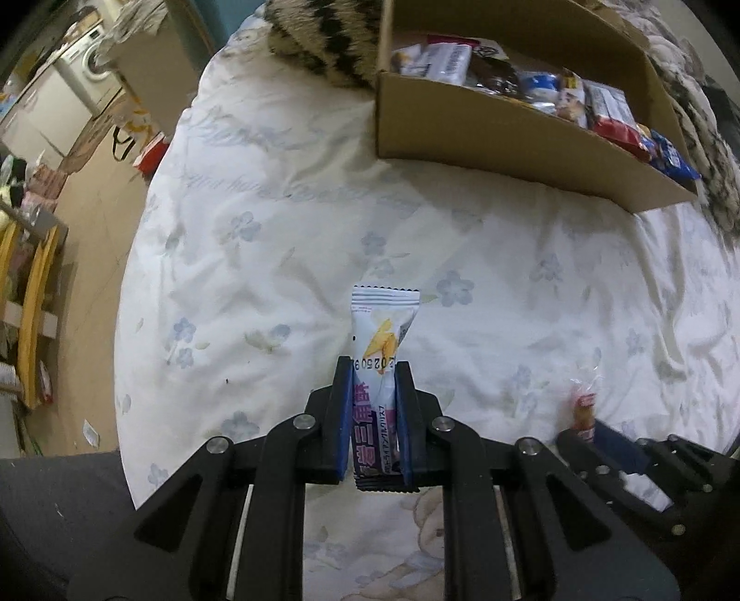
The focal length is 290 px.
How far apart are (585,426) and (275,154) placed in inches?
11.35

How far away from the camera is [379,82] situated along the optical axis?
0.355 feet

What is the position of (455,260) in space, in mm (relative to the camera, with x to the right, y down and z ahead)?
(51, -22, 168)

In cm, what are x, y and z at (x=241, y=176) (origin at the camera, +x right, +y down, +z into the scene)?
(-9.7, -9.0, 18.3)

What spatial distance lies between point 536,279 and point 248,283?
0.601 feet

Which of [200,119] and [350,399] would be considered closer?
[350,399]

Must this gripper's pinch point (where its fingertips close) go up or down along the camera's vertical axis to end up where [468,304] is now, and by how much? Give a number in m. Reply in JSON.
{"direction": "up", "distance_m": 0.030}

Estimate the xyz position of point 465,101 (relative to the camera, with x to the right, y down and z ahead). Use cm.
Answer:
(4.7, -9.7, 11.3)

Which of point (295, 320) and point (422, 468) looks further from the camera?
point (295, 320)

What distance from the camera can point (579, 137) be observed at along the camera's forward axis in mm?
111

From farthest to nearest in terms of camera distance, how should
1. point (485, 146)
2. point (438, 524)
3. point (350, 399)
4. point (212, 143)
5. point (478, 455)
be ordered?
point (212, 143)
point (485, 146)
point (438, 524)
point (350, 399)
point (478, 455)

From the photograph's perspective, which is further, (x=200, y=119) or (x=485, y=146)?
(x=200, y=119)

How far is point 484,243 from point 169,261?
0.709ft

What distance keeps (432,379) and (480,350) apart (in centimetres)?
3.3

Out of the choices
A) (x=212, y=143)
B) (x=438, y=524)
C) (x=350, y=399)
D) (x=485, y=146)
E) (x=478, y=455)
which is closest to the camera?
(x=478, y=455)

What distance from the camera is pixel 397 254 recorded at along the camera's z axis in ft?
0.55

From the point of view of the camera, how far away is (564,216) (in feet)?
0.59

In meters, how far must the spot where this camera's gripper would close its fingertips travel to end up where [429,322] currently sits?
0.05

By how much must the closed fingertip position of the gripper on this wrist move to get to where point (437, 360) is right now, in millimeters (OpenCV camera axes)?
(36, 0, 19)

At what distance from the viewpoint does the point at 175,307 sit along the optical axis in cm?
15.4

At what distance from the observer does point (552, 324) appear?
157 mm

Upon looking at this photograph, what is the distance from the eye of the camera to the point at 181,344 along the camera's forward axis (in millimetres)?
147

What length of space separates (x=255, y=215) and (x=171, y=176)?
12.3cm

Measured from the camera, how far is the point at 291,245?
0.547 feet

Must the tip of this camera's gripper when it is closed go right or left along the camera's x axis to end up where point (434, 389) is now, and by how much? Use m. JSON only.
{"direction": "right", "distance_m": 0.033}

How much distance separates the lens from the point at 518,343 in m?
0.15

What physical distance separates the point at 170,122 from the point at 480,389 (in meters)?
0.99
